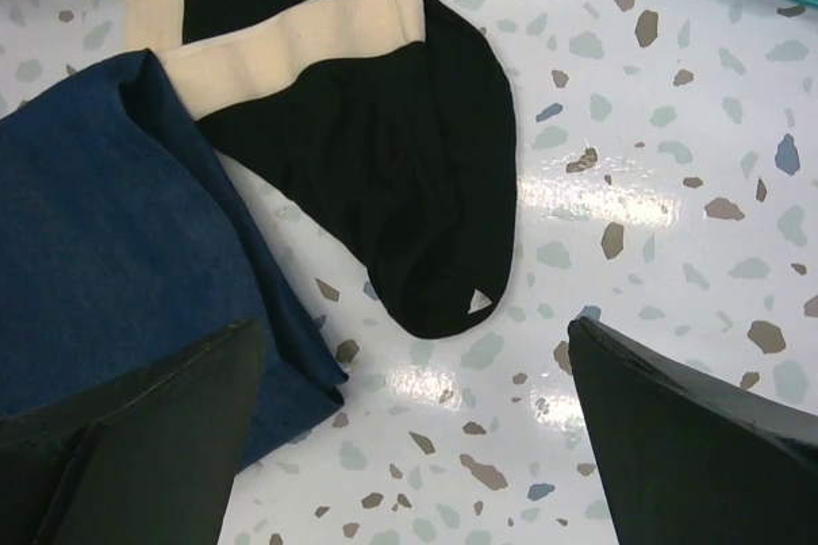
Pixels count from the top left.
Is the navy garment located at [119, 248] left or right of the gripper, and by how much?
17.3 cm to the left.
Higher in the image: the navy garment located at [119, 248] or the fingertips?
The navy garment located at [119, 248].
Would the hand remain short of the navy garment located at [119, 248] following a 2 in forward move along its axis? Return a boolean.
True
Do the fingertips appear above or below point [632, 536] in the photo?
Above.
